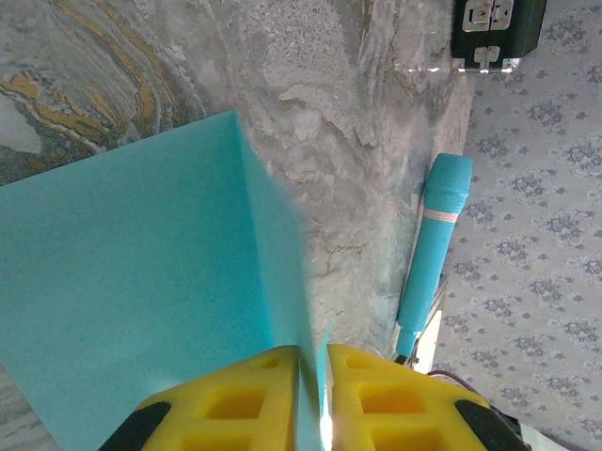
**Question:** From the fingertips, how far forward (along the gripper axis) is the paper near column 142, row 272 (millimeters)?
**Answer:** 30

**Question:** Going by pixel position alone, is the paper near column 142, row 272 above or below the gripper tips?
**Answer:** Above

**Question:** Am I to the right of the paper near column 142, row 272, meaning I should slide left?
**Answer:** Yes

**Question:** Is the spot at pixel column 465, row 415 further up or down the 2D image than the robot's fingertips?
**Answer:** Down

